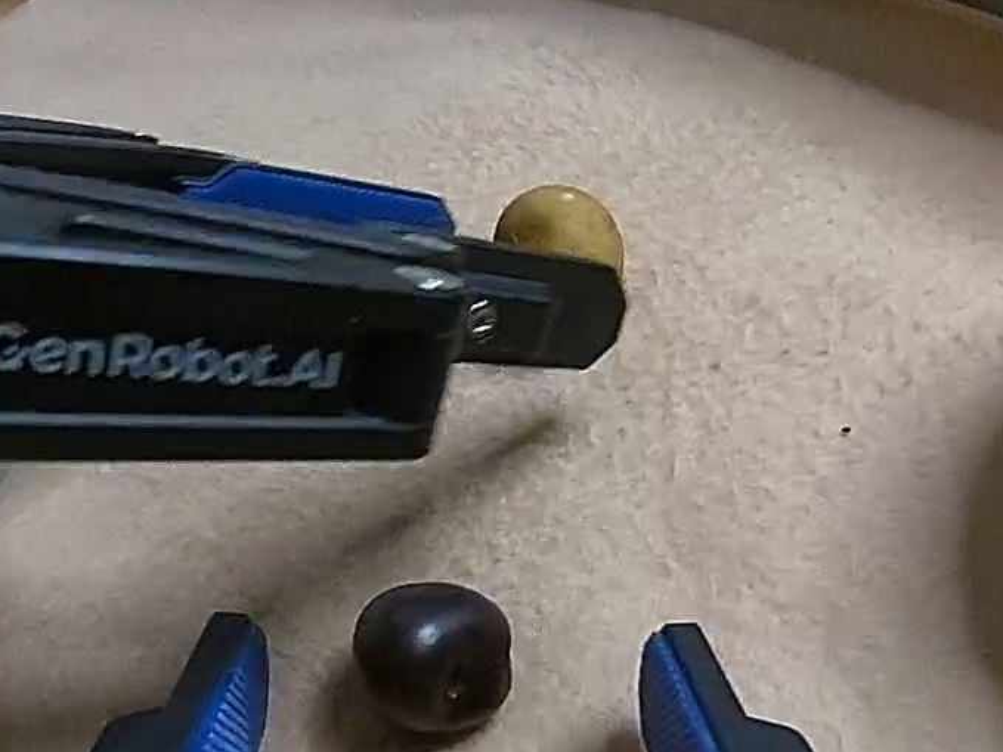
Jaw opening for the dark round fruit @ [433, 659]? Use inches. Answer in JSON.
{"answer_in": 0.9}
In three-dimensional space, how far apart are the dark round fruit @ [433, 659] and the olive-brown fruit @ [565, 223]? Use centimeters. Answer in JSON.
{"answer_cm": 8.5}
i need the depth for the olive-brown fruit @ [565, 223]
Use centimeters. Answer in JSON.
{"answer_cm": 16.7}
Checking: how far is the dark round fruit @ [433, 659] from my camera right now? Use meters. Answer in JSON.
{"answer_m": 0.125}
